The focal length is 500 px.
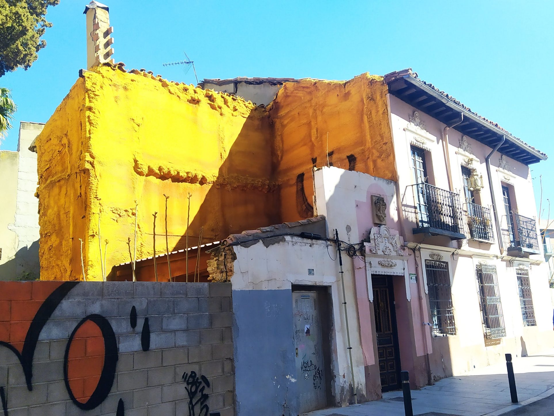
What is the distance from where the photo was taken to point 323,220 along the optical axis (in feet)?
31.4

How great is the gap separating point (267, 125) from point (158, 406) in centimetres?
974

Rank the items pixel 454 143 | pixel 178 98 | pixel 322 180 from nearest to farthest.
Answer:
pixel 322 180, pixel 178 98, pixel 454 143

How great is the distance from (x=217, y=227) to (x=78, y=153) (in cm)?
370

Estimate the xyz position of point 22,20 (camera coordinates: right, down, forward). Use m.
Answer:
(-7.57, -5.56, 15.03)

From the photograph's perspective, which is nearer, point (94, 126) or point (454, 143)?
point (94, 126)

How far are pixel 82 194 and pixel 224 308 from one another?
188 inches

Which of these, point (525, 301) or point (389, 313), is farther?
point (525, 301)

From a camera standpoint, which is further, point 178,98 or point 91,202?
point 178,98

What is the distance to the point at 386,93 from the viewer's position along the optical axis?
1207 cm

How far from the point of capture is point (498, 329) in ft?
46.1

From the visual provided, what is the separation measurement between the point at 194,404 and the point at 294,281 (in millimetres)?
2627

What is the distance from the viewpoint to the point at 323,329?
29.9ft

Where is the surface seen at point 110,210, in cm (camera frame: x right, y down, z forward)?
(-347, 6, 1049)

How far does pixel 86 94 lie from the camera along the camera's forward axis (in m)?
10.7

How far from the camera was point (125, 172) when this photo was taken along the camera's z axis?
11.0 meters

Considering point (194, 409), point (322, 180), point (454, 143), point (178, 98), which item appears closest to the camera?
point (194, 409)

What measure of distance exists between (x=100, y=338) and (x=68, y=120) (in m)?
6.99

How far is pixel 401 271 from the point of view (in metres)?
11.1

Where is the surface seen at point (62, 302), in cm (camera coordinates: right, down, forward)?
(-243, 107, 571)

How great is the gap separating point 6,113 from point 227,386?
51.4ft

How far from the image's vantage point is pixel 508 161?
1777cm

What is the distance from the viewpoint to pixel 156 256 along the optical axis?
10.6m
